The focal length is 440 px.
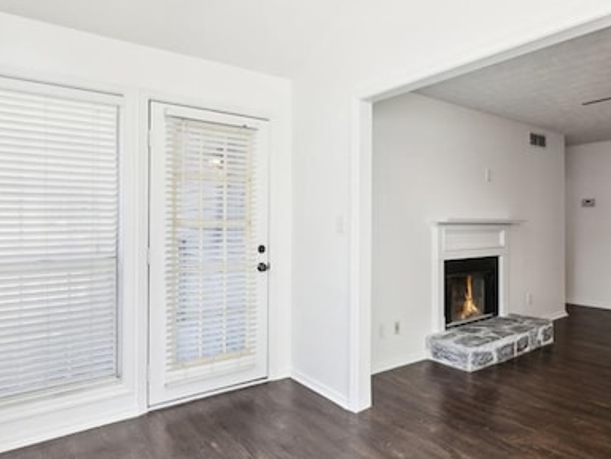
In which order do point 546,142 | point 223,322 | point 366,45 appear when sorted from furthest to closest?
point 546,142, point 223,322, point 366,45

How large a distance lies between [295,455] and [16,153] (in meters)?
2.39

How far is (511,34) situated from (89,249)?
2.71 meters

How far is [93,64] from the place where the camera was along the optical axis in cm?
284

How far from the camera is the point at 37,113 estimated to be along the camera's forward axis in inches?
105

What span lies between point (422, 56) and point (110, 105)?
2.02 meters

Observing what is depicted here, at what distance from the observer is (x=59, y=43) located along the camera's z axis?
2.73 metres

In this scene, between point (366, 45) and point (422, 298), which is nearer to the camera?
point (366, 45)

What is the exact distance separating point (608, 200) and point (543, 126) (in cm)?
188

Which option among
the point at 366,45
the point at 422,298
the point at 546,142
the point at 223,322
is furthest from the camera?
the point at 546,142

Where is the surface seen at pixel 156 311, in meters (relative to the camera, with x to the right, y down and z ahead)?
(-1.04, 0.57, 3.09)

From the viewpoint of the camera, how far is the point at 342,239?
3195 mm

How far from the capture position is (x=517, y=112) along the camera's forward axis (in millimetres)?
4913

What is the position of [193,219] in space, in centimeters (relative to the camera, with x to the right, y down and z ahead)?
(-83, -8, 326)

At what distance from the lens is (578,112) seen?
16.1 feet

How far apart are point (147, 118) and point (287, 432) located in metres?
2.27

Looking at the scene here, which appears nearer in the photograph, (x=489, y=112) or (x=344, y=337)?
(x=344, y=337)

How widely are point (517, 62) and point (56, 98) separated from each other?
331 centimetres

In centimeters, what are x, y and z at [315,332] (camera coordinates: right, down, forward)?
(8, 81, 347)

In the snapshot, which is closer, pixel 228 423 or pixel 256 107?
pixel 228 423

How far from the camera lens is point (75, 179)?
2.80 metres

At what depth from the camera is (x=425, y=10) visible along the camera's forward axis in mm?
2442

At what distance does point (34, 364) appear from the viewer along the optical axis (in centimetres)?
270
